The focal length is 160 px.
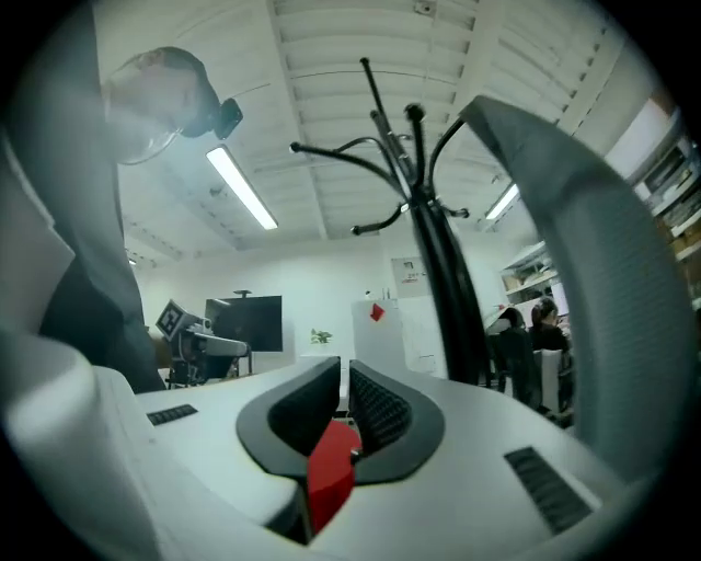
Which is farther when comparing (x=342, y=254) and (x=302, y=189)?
(x=342, y=254)

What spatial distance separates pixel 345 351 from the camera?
2061 millimetres

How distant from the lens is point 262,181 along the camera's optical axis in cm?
166.2

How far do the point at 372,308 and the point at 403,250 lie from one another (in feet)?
3.484

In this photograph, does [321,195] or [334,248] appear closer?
[321,195]

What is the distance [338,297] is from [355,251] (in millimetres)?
764

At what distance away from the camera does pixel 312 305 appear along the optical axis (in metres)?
2.284

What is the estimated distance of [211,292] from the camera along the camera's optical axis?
8.001ft

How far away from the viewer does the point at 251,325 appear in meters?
1.852

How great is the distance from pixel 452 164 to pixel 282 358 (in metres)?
3.296

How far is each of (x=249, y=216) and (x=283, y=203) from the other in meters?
0.619

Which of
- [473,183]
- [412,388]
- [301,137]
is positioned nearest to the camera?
[412,388]

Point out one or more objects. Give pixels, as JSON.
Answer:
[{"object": "garment", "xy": [613, 274]}]

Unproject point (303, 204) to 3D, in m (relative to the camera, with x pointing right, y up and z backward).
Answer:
(-0.628, 1.009, -2.112)

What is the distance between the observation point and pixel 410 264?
219.0cm

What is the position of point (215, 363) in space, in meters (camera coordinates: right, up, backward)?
(-0.252, -0.159, -0.238)

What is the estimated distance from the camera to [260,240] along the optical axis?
2712 millimetres

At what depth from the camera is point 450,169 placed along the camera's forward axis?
1632 mm
